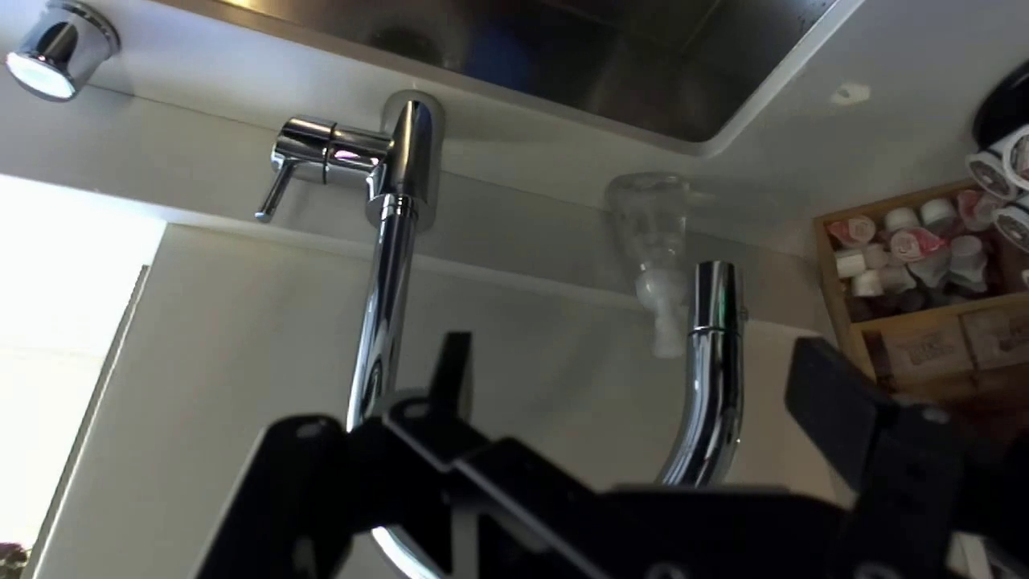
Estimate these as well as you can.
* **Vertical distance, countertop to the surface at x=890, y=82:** 0.0 centimeters
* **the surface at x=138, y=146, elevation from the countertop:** 5.1 centimeters
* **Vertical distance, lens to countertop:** 39.0 centimeters
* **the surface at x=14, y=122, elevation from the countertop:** 5.5 centimeters
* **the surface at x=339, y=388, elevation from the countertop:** 22.0 centimeters
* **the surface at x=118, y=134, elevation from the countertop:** 4.4 centimeters
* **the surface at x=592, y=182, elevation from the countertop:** 0.0 centimeters
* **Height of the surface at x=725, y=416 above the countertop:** 29.9 centimeters
